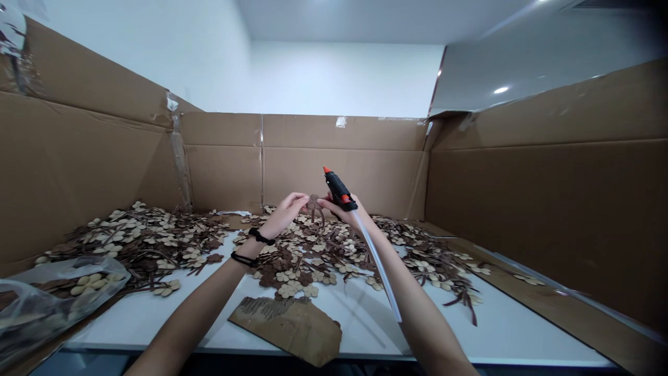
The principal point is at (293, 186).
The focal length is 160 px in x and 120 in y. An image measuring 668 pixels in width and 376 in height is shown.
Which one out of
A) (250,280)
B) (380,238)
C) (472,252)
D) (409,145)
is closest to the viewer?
(380,238)

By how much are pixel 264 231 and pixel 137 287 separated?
0.345 m

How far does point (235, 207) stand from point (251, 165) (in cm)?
29.4

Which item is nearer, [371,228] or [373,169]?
[371,228]

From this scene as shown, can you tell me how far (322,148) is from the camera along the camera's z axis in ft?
2.373

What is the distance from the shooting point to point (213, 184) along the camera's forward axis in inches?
30.83

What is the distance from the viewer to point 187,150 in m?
0.733

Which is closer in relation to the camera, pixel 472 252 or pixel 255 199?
pixel 472 252

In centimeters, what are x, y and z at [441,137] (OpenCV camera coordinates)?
(60.6, -26.8, 67.1)

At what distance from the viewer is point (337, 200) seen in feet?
0.962

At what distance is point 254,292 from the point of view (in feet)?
1.150

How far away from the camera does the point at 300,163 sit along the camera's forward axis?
29.40 inches

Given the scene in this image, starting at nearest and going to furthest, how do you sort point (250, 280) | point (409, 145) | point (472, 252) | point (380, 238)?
point (380, 238)
point (250, 280)
point (472, 252)
point (409, 145)

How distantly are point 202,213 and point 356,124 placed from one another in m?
0.906

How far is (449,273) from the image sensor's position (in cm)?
40.3

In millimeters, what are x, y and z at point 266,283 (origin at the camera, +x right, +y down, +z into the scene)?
(-64, 293, 373)

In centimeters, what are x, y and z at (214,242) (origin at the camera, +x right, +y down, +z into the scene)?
(-25.9, 24.1, 52.9)

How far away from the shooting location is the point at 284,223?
0.951 feet

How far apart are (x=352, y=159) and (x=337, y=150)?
8.6cm

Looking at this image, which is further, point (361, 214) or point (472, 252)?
point (472, 252)

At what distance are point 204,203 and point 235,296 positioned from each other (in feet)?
2.002

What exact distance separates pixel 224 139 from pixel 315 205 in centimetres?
61.8

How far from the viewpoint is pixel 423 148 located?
2.350 ft
